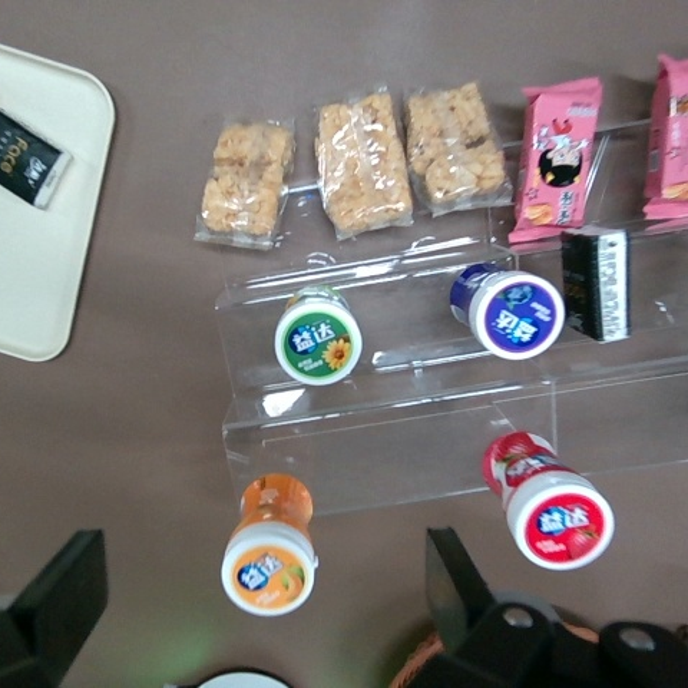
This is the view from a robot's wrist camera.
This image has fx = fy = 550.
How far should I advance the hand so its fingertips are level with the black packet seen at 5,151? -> 0.329 m
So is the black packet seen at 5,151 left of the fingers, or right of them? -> Left
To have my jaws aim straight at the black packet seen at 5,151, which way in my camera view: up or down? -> Up
